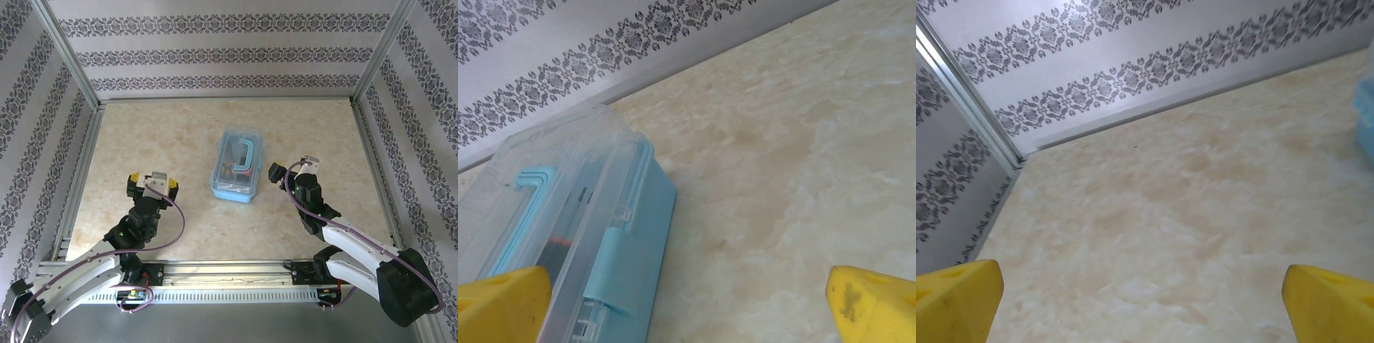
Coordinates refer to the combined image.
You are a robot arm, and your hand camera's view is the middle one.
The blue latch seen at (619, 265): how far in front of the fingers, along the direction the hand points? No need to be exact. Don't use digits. eight centimetres
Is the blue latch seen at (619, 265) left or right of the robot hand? left
